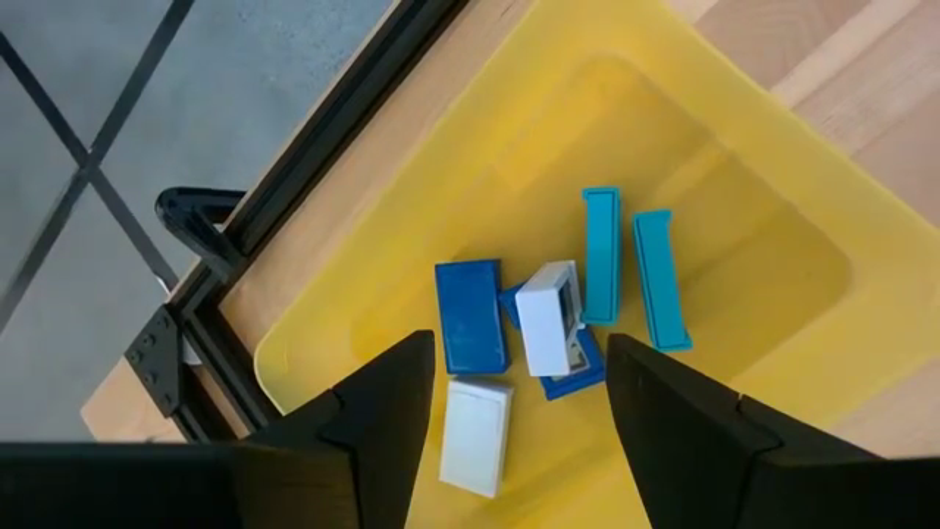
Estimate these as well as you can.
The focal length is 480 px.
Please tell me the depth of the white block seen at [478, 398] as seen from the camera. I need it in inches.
10.3

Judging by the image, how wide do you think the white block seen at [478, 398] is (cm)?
3.5

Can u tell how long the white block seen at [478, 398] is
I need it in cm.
6.4

